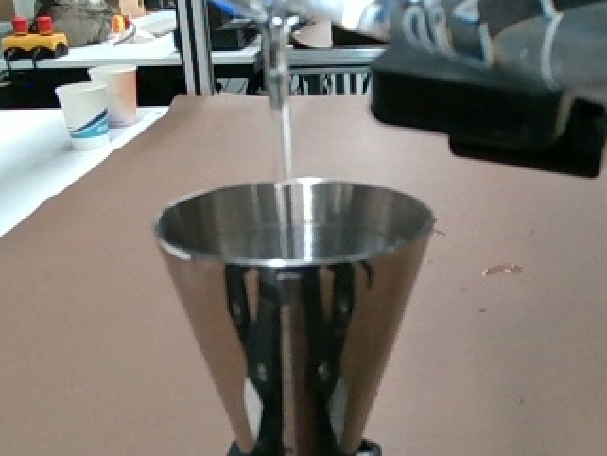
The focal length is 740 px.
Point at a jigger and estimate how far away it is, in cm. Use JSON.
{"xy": [295, 271], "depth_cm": 10.3}
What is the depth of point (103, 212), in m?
0.754
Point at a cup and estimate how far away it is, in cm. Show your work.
Position in the image: (120, 78)
Endpoints: (112, 65), (115, 125)
Apparent size = √((115 - 112)² + (125 - 65)²) = 60 px
True size ≈ 9.5 cm
Distance from the camera = focal length × true size / apparent size = 740 × 9.5 / 60 = 117.2 cm
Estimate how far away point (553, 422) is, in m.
0.408
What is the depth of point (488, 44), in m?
0.147
